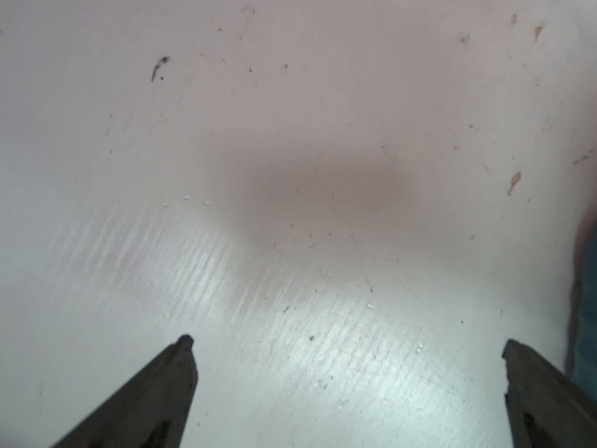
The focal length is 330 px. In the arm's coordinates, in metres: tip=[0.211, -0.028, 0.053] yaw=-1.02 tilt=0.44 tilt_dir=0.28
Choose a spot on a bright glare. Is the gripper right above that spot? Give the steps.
Bright glare: at (306, 322)
Going straight down, the gripper lands at: (329, 299)
Gap right in the image ≈ -0.010 m
Gap up in the image ≈ -0.009 m
Image right, in the arm's axes = (cos(yaw), sin(yaw)) = (cos(-1.02), sin(-1.02)) = (0.523, -0.852)
Image up, in the arm's axes = (-sin(yaw), cos(yaw)) = (0.852, 0.523)
Move = gap right · image right + gap up · image up = -0.010 · (0.523, -0.852) + (-0.009) · (0.852, 0.523) = (-0.013, 0.004) m
Target = tip + move = (0.211, -0.028) + (-0.013, 0.004) = (0.198, -0.024) m
Length of the move = √((-0.013)² + 0.004²) = 0.014 m
Lined up (within 0.02 m)? 0.014 < 0.02, so yes
